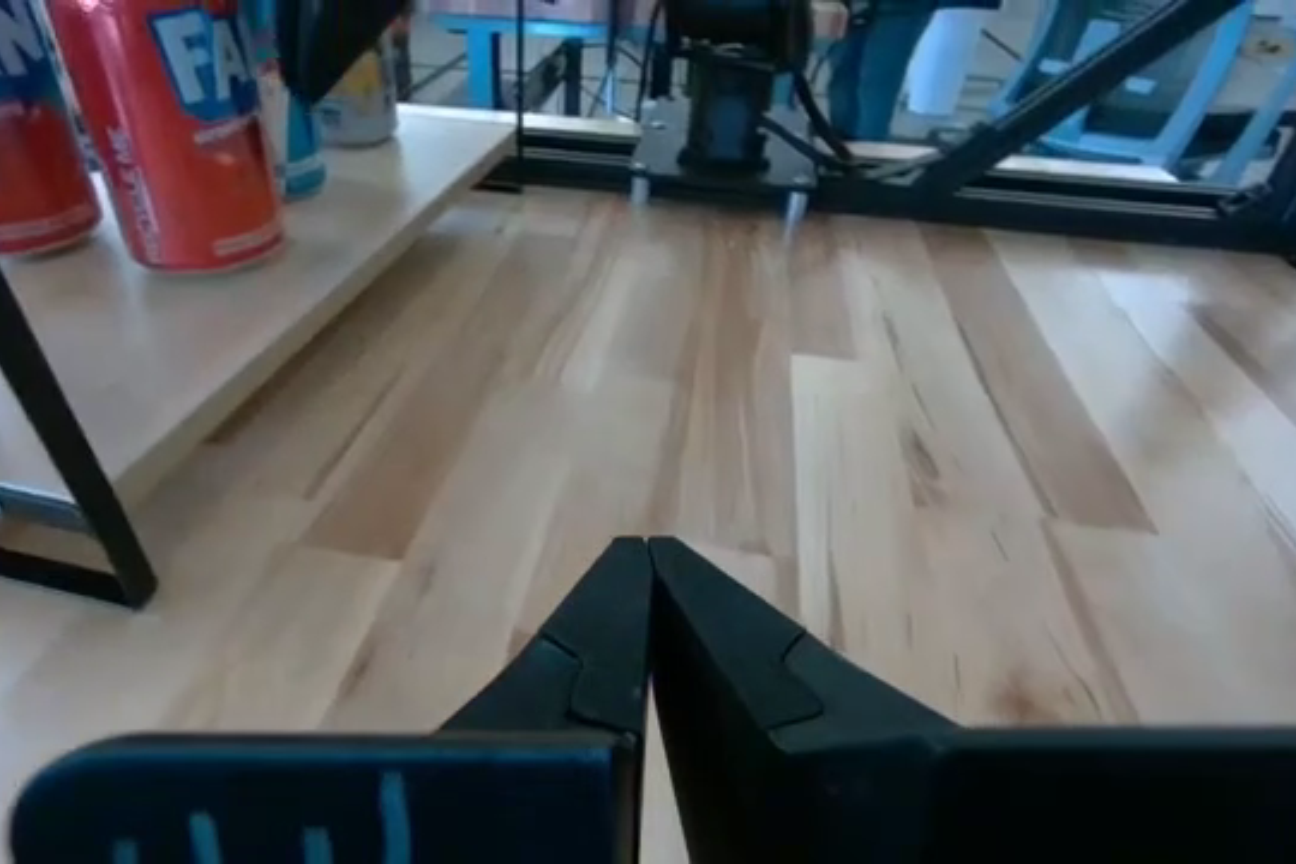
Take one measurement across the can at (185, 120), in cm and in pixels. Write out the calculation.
Physical size: about 6.3 cm
Edge pixels: (97, 146), (258, 100)
Apparent size = sqrt((258 - 97)^2 + (146 - 100)^2) = 167 px
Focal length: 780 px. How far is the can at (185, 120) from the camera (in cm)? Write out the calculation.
Distance = focal length * physical size / apparent size = 780 * 6.3 / 167 = 29.4 cm
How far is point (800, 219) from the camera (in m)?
0.53
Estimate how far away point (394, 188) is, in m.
0.43
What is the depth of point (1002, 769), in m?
0.04
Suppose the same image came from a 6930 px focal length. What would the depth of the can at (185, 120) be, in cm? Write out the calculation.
Distance = focal length * physical size / apparent size = 6930 * 6.3 / 167 = 261.4 cm
